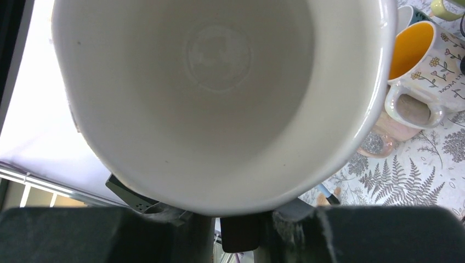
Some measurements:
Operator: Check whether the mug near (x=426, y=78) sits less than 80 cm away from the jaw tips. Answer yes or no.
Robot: yes
